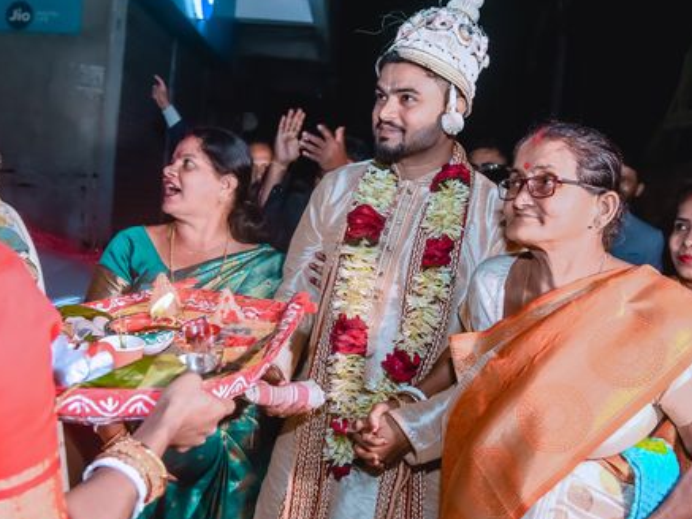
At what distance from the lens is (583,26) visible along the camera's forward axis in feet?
29.3

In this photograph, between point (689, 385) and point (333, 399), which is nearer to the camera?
point (689, 385)

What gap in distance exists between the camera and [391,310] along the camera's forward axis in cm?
306

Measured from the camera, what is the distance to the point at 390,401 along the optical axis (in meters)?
2.64

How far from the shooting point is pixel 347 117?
564 inches

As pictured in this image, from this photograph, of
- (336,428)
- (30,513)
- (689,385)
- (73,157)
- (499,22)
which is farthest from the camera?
(499,22)

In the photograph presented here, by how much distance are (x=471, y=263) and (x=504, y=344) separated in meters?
0.70

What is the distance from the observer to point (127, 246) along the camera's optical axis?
371 centimetres

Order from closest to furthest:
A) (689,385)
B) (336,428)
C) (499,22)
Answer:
(689,385) < (336,428) < (499,22)

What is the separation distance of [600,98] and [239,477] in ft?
21.6

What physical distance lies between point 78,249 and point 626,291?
22.3ft

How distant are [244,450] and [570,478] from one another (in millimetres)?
1657

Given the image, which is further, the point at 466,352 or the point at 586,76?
the point at 586,76

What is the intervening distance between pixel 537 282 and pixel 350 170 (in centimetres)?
106

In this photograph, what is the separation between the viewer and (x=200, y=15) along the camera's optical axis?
387 inches

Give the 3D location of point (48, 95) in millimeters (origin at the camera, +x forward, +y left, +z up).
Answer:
(8257, 2953, 1627)

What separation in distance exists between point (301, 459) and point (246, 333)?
1025 millimetres

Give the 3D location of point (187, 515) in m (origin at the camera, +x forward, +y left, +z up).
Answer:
(3.39, 0.63, -1.02)

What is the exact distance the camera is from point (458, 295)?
302 cm

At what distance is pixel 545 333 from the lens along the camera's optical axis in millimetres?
2298

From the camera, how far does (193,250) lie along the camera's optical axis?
3.78 meters

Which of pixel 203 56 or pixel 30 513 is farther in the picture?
pixel 203 56

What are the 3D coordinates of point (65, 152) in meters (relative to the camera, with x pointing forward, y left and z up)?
(8.31, 2.79, 1.06)
